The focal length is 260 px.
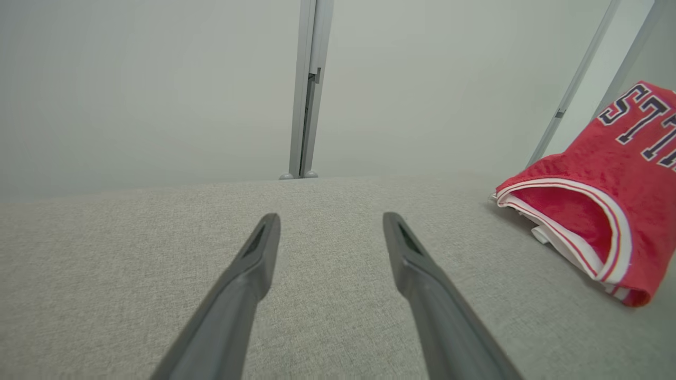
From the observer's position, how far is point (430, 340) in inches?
2.44

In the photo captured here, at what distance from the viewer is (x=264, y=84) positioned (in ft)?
1.76

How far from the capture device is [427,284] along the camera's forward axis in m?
0.07

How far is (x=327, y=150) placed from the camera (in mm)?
685

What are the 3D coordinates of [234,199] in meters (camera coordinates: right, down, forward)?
(-0.120, 0.018, 0.303)

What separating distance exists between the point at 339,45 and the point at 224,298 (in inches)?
23.54

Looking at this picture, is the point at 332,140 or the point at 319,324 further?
the point at 332,140

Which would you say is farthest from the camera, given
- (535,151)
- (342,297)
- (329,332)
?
(535,151)

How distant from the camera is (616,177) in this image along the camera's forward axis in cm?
28.7

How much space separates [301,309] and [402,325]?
0.07 metres

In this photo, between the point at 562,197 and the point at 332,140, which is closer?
the point at 562,197

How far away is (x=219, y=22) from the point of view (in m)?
0.46

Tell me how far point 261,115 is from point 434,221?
1.390 ft

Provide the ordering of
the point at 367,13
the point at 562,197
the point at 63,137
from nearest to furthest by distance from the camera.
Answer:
the point at 562,197 < the point at 63,137 < the point at 367,13

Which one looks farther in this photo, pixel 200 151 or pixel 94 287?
pixel 200 151

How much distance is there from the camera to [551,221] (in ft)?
1.04

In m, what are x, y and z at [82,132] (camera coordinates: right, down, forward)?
(-0.451, -0.093, 0.442)

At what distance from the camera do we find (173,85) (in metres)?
0.47

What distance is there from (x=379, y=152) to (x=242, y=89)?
39.7 cm

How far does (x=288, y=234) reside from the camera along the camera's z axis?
0.827 feet

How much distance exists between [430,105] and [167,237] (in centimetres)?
69.5

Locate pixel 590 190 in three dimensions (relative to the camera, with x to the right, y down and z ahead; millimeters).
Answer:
(295, 7, 291)

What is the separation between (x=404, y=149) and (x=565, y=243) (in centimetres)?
51.2
